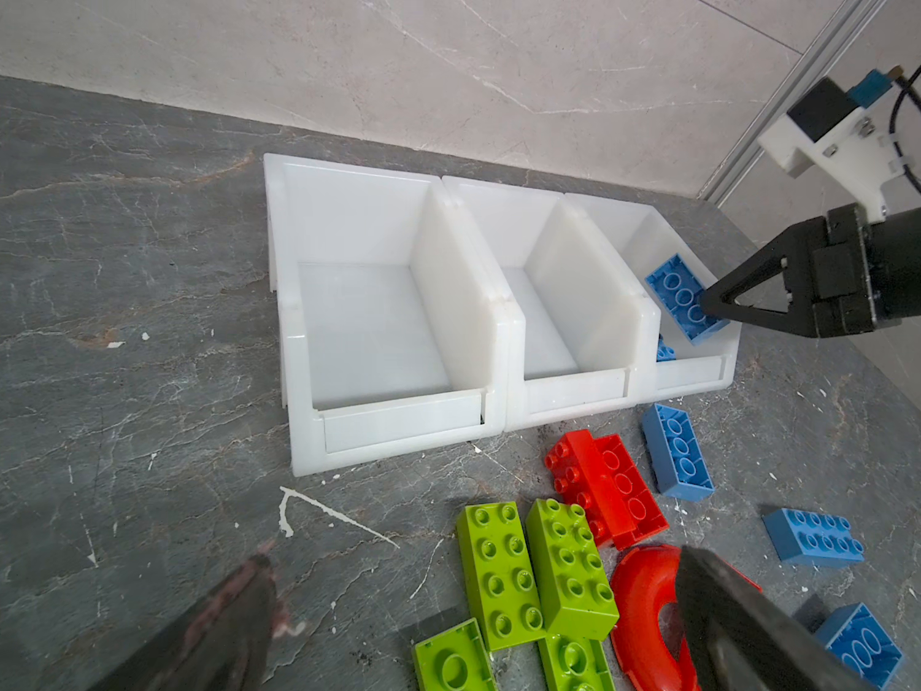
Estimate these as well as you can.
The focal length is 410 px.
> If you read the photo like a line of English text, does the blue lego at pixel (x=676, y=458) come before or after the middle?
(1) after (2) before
(1) after
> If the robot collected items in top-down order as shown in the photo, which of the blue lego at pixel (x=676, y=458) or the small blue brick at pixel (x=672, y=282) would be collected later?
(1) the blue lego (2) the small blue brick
(1) the blue lego
